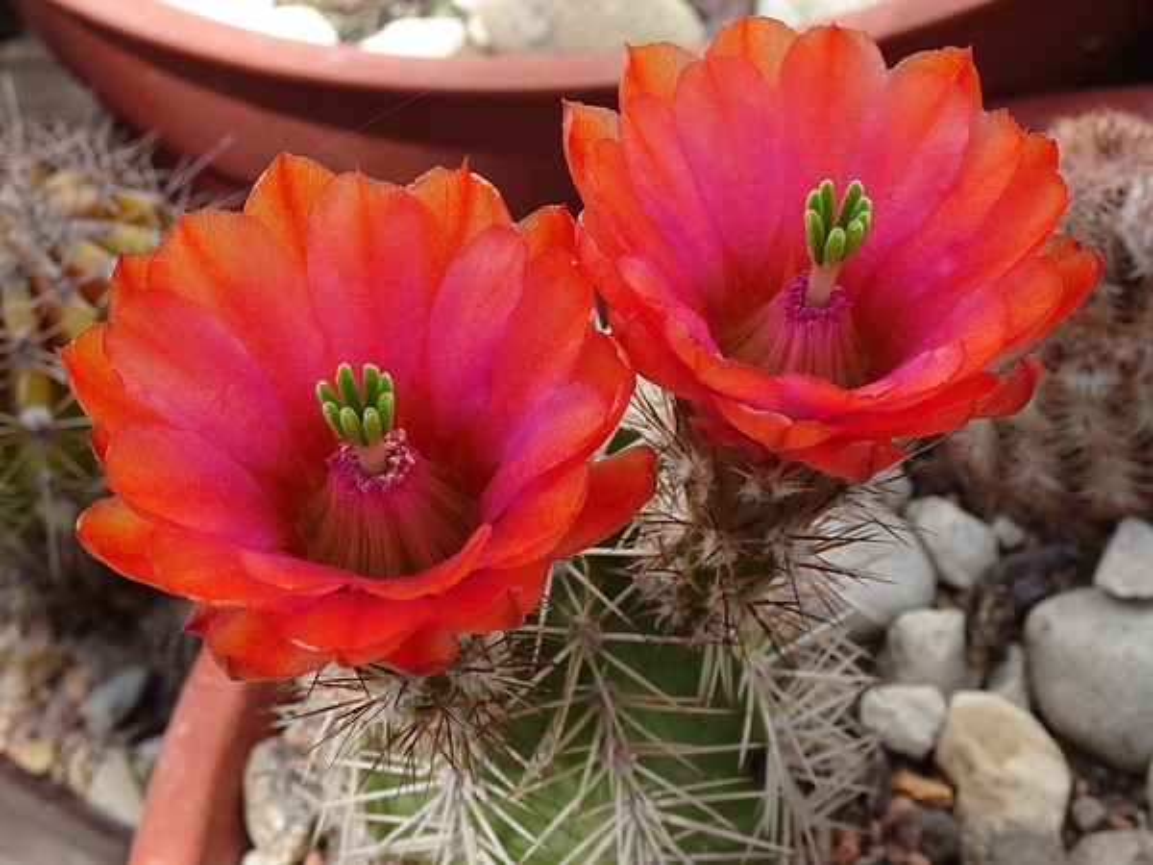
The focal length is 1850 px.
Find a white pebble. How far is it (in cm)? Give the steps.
Position in the image: (419, 37)
Endpoints: (360, 43), (467, 35)
Span in pixels = sqrt((467 - 360)^2 + (43 - 35)^2) = 107 px
Physical span: about 2.5 cm
Distance = focal length * physical span / span in pixels = 1850 * 2.5 / 107 = 43.2 cm
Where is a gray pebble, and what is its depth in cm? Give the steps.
Position in the image: (114, 700)
Endpoints: (89, 733), (143, 666)
Span in pixels = sqrt((143 - 89)^2 + (733 - 666)^2) = 86 px
Physical span: about 1.7 cm
Distance = focal length * physical span / span in pixels = 1850 * 1.7 / 86 = 36.6 cm
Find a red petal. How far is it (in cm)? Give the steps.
Position in the image: (252, 306)
Endpoints: (189, 216), (331, 439)
Span in pixels = sqrt((331 - 189)^2 + (439 - 216)^2) = 264 px
Physical span: about 2.8 cm
Distance = focal length * physical span / span in pixels = 1850 * 2.8 / 264 = 19.6 cm
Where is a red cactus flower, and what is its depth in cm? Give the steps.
Position in the image: (381, 441)
Endpoints: (98, 452), (629, 377)
Span in pixels = sqrt((629 - 98)^2 + (452 - 377)^2) = 536 px
Physical span: about 5.6 cm
Distance = focal length * physical span / span in pixels = 1850 * 5.6 / 536 = 19.3 cm
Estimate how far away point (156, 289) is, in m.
0.191
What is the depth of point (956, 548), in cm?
34.4
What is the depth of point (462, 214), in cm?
19.7
